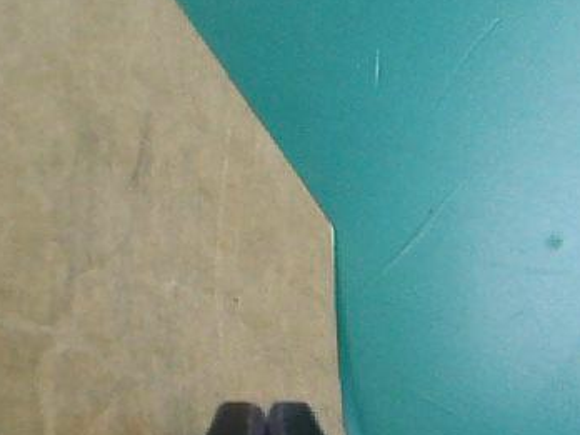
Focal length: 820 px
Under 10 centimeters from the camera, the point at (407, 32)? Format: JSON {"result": false}
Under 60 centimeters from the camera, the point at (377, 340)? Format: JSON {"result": true}
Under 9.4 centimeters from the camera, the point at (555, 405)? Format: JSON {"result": false}
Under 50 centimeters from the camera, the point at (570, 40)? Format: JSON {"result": true}
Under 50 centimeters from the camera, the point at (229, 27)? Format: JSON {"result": true}
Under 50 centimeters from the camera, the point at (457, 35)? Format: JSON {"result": true}
